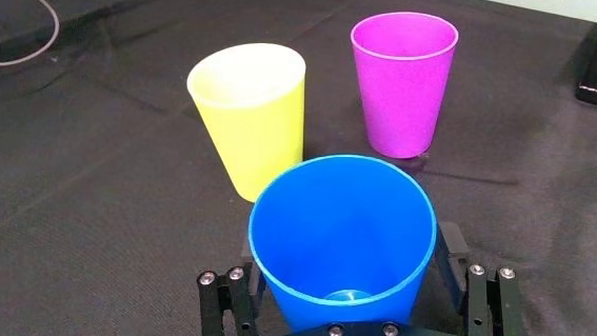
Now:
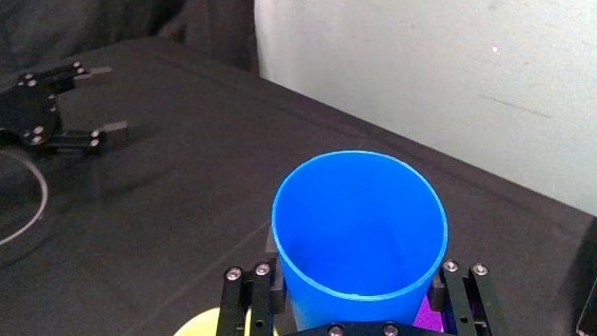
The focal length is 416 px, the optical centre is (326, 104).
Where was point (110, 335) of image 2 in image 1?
[136, 127]
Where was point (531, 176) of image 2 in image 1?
hidden
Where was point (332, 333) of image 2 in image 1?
on the gripper
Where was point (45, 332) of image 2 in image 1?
[76, 129]
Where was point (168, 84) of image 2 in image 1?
out of view
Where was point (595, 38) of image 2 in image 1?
out of view
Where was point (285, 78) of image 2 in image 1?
out of view
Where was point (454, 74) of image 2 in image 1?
out of view
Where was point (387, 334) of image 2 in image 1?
on the gripper
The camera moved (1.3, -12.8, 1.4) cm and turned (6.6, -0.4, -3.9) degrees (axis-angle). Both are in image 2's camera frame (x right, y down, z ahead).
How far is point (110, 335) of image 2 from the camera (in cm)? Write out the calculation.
Match in image 1: (136, 127)
Lens distortion: small
With the camera's turn undone = (136, 127) rotated by (-6.6, 0.4, 3.9) degrees = (135, 162)
Shift in y = 162 − 335 = -173 px
Pixels from centre = 162 − 104 = 58 px
Depth = (focal length × move down − pixels from centre × move ahead) / shift = (416 × (-12.8) − 58 × 1.4) / (-173) = (-5324.8 − 81.2) / (-173) = -5406 / (-173) = 31.2 cm
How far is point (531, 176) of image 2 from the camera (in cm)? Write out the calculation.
Match in image 1: hidden, so can't triangulate
Depth ≈ 72.1 cm
